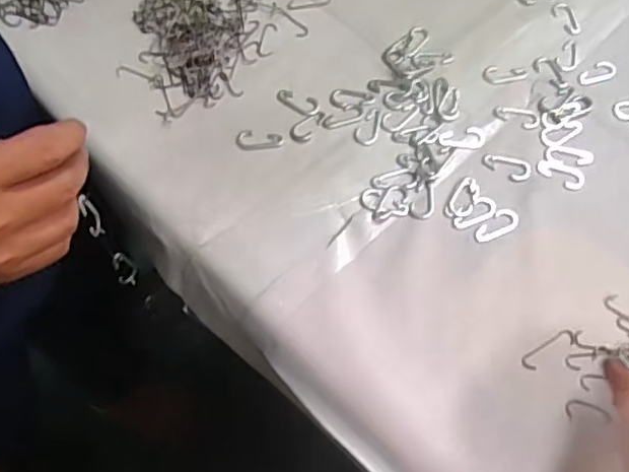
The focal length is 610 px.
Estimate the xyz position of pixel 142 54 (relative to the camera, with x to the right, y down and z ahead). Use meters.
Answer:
(-0.150, -0.158, 0.543)

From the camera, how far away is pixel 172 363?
1.154 metres

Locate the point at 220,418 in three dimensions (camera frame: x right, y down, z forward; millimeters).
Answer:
(-183, 356, 1179)

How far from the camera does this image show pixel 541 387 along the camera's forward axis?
40.2 cm

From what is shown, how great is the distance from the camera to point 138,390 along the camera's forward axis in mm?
1132

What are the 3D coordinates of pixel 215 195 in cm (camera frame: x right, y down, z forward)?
(-7.6, -3.1, 47.1)

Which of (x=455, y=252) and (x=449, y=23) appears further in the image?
(x=449, y=23)

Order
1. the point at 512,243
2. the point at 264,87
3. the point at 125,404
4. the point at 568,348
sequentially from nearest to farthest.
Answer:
1. the point at 568,348
2. the point at 512,243
3. the point at 264,87
4. the point at 125,404

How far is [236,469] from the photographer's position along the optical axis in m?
1.179

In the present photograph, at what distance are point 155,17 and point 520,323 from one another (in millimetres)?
412

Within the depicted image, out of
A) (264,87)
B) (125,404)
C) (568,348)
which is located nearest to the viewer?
(568,348)

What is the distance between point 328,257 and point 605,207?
218mm

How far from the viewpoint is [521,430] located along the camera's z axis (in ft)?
1.266

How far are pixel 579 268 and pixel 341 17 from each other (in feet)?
0.991

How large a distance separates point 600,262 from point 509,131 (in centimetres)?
12.8

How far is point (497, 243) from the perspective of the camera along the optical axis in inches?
18.00

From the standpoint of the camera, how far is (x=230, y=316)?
1.446 feet

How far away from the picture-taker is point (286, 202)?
18.58 inches

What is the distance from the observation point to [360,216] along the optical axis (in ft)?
1.532

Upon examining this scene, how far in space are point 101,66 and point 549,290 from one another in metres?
0.408

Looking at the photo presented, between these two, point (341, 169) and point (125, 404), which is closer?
point (341, 169)

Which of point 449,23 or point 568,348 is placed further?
point 449,23

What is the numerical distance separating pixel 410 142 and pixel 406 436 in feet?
0.768
